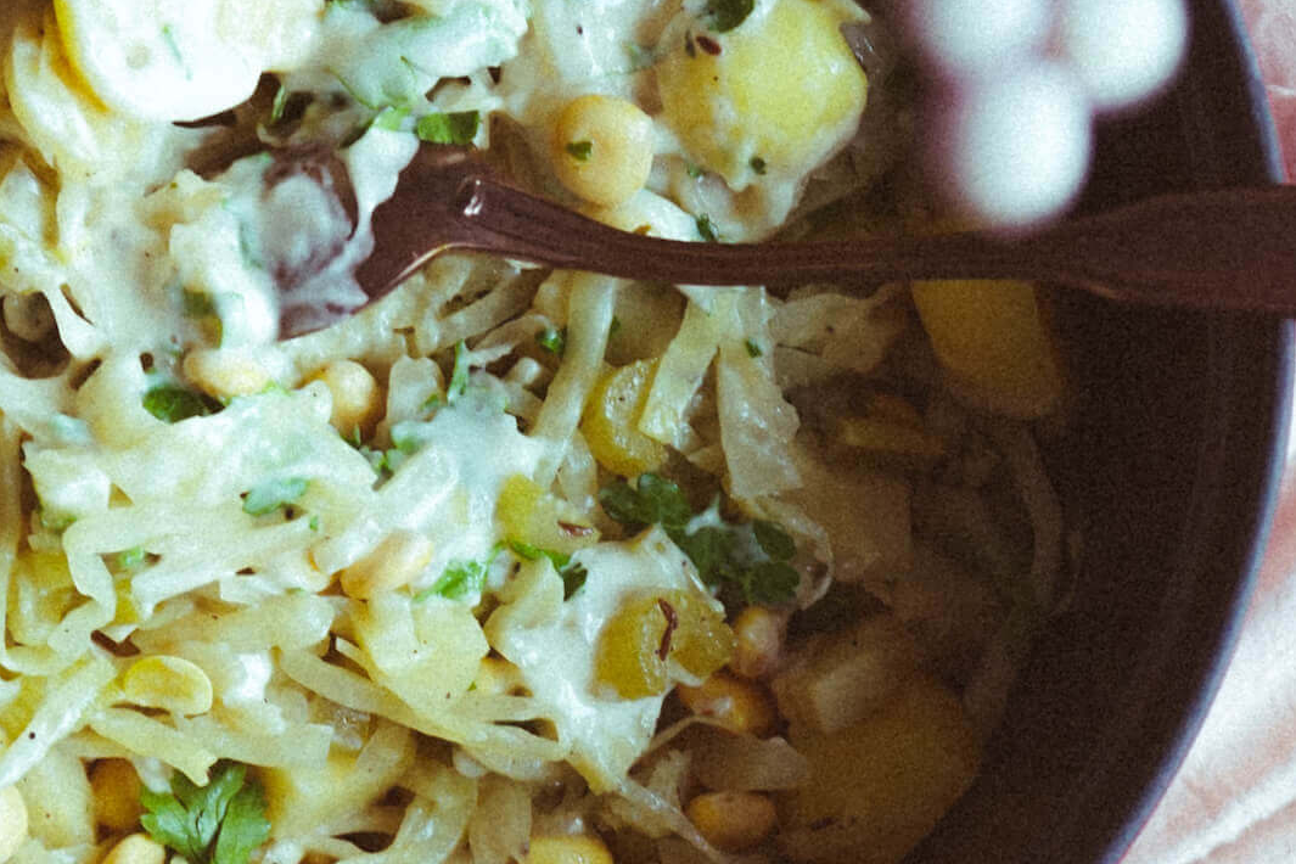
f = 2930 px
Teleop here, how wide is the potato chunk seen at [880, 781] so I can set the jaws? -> I'd say 2.6 centimetres.
